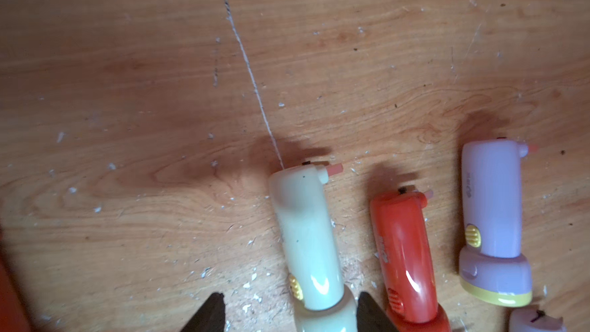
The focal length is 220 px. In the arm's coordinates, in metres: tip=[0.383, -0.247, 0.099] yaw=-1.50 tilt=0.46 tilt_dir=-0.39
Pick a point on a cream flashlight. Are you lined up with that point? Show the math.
Cream flashlight: pixel (307, 239)
Where the gripper would land: (266, 240)
Error right in the picture ≈ 0.023 m
Error up in the picture ≈ 0.010 m
Picture right, in the arm's axes = (cos(yaw), sin(yaw)) = (cos(-1.50), sin(-1.50)) = (0.071, -0.997)
Picture up, in the arm's axes = (-sin(yaw), cos(yaw)) = (0.997, 0.071)
Move = error right * picture right + error up * picture up = 0.023 * (0.071, -0.997) + 0.010 * (0.997, 0.071) = (0.012, -0.022) m
Goal = tip + move = (0.383, -0.247) + (0.012, -0.022) = (0.395, -0.269) m
Distance to move = sqrt(0.012^2 + (-0.022)^2) = 0.025 m
Lined up (within 0.02 m)? 0.025 >= 0.02, so no
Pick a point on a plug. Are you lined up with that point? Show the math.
Plug: pixel (333, 169)
Where the gripper would land: (266, 240)
Error right in the picture ≈ 0.050 m
Error up in the picture ≈ 0.052 m
Picture right, in the arm's axes = (cos(yaw), sin(yaw)) = (cos(-1.50), sin(-1.50)) = (0.071, -0.997)
Picture up, in the arm's axes = (-sin(yaw), cos(yaw)) = (0.997, 0.071)
Move = error right * picture right + error up * picture up = 0.050 * (0.071, -0.997) + 0.052 * (0.997, 0.071) = (0.055, -0.046) m
Goal = tip + move = (0.383, -0.247) + (0.055, -0.046) = (0.438, -0.293) m
Distance to move = sqrt(0.055^2 + (-0.046)^2) = 0.072 m
Lined up (within 0.02 m)? 0.072 >= 0.02, so no
